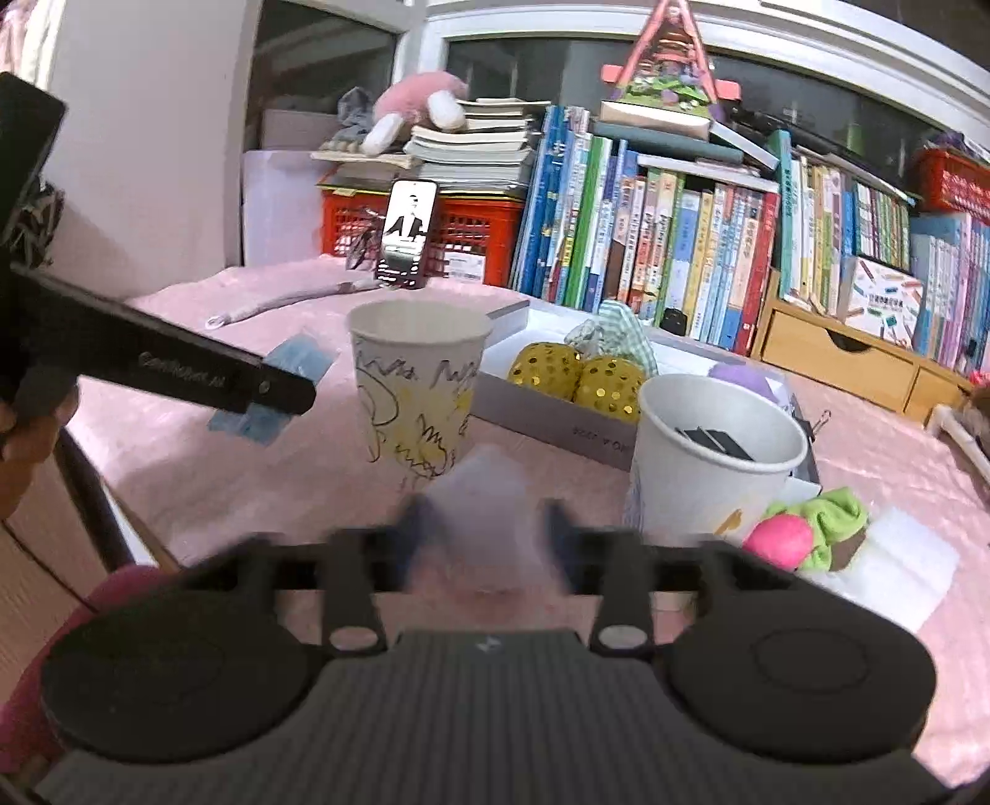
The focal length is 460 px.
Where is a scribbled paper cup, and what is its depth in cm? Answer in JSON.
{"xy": [417, 387], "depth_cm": 21.0}
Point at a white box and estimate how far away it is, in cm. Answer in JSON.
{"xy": [544, 415], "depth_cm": 29.4}
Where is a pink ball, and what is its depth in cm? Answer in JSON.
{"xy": [776, 542], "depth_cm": 17.1}
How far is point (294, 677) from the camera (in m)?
0.045
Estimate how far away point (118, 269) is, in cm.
45.8
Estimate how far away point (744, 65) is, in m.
0.557
